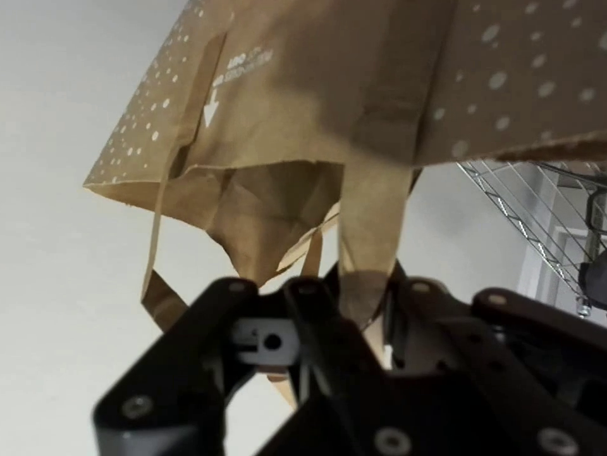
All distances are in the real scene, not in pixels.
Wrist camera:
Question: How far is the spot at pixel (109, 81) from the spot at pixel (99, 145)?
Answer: 3.3 inches

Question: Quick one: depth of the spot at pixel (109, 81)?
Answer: 21.3 inches

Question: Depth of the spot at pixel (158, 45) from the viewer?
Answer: 23.1 inches

